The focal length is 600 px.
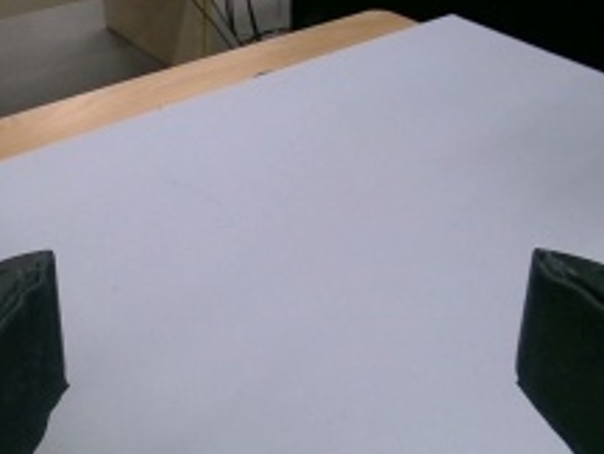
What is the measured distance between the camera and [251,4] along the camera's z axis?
194.1 cm

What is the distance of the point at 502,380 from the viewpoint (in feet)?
1.01

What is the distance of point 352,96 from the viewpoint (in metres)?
0.54

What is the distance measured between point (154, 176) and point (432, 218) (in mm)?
189

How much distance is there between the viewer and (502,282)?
367mm

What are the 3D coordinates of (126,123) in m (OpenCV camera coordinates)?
(-0.137, -0.081, 0.461)

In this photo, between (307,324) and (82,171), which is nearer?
(307,324)

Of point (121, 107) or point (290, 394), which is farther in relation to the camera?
point (121, 107)

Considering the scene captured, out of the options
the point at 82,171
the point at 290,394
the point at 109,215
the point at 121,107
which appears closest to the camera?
the point at 290,394

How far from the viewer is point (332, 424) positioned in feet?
0.90

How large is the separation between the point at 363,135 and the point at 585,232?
171 mm

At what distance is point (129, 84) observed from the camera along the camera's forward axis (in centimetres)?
54.8

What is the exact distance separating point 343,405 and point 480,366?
7.7cm

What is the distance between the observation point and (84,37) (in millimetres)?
1984

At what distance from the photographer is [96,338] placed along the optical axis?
29.6cm

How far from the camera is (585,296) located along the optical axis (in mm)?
87

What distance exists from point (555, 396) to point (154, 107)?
1.546ft

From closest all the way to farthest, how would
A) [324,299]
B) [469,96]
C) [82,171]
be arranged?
[324,299] < [82,171] < [469,96]

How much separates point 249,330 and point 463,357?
0.361 feet

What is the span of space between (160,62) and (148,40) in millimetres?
107

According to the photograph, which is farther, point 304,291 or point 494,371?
point 304,291

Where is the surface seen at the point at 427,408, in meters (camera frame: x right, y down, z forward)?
(0.058, 0.085, 0.290)

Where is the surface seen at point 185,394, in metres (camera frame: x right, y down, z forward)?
(-0.055, 0.079, 0.277)
